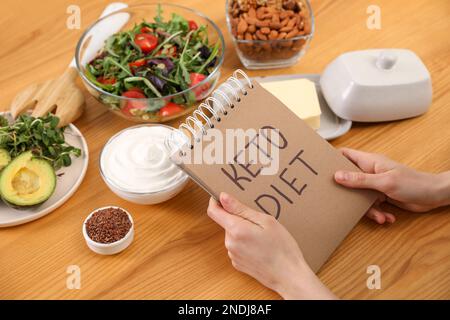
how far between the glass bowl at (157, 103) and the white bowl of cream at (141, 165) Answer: roughly 10.6cm
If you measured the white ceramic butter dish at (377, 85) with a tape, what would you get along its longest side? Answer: roughly 15.3cm
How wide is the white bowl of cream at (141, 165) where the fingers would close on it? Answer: roughly 10.9cm
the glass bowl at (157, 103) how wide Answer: roughly 19.9cm
